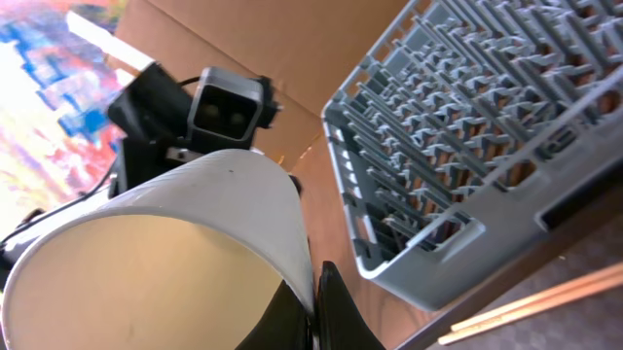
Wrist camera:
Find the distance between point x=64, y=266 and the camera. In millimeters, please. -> 85 mm
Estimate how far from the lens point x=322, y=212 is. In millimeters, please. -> 712 mm
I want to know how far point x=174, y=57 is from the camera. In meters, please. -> 0.843 m
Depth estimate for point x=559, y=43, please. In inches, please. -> 14.6 in
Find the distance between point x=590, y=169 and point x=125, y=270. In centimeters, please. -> 34.9 cm
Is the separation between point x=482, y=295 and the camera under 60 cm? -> yes
